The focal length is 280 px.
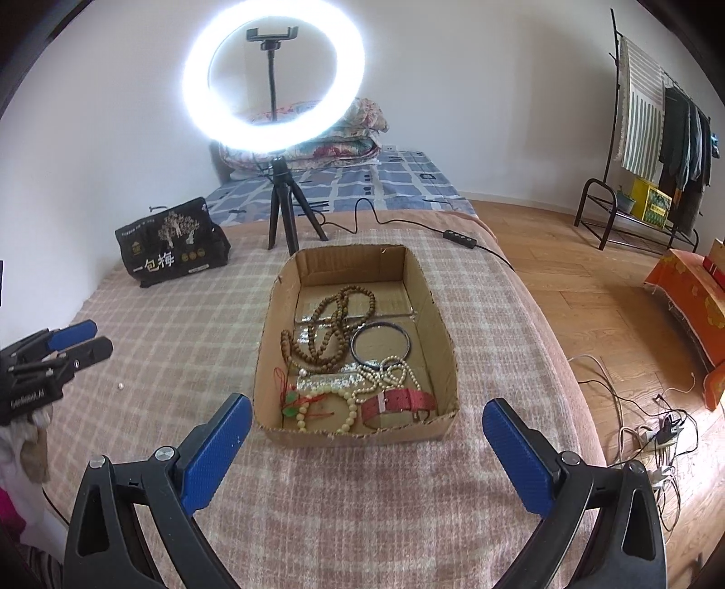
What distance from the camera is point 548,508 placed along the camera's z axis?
0.163 ft

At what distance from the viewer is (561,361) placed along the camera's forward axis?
307mm

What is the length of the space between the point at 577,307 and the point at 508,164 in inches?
43.87

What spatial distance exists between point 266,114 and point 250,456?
4.110 feet

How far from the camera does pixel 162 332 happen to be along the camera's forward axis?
1.173 feet

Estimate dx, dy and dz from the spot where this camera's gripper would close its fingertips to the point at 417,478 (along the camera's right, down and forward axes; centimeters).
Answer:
(4.5, 10.6, 8.1)

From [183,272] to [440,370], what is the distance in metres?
0.50

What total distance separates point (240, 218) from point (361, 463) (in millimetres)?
707

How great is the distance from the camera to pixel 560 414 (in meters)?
0.23

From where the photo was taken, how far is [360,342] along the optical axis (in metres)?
0.33

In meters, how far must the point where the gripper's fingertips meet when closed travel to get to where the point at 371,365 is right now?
0.17

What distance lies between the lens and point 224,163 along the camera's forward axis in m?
1.09

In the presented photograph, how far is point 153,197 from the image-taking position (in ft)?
2.21

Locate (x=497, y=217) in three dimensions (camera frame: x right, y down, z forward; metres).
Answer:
(0.774, -0.568, 1.422)

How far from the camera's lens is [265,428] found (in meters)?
0.19

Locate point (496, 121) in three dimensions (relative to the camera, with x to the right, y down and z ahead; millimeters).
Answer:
(796, -1171, 1245)

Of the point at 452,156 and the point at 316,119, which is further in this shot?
the point at 452,156

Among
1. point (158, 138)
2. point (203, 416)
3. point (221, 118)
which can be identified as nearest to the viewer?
point (203, 416)

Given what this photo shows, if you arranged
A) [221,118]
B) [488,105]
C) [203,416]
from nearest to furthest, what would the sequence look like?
[203,416] < [221,118] < [488,105]

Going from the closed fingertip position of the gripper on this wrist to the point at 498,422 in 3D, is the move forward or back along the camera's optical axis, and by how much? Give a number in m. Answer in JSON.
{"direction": "back", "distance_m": 0.038}

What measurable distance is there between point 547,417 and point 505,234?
4.132ft

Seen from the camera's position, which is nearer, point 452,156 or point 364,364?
point 364,364

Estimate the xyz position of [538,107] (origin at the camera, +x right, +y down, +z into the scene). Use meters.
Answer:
(1.087, -1.293, 1.114)

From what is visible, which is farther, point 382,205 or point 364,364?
point 382,205

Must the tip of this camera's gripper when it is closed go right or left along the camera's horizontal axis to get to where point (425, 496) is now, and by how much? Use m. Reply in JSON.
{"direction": "right", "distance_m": 0.051}

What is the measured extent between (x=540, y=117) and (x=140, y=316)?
210.8 cm

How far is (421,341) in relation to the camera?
0.32m
